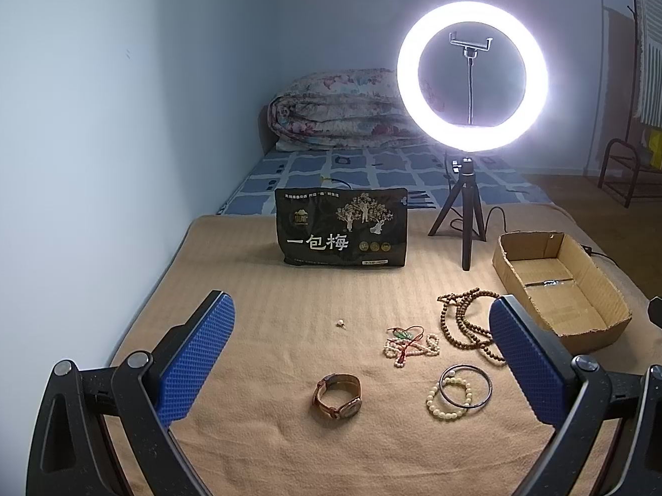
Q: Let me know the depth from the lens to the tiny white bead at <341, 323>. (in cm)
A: 43.8 centimetres.
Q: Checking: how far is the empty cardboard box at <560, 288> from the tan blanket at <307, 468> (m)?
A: About 0.495 metres.
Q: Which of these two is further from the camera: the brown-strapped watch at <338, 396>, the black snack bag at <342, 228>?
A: The black snack bag, by depth.
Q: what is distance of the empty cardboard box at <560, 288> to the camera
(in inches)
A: The depth is 18.2 inches.
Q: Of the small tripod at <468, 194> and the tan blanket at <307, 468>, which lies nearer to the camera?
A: The tan blanket is closer to the camera.
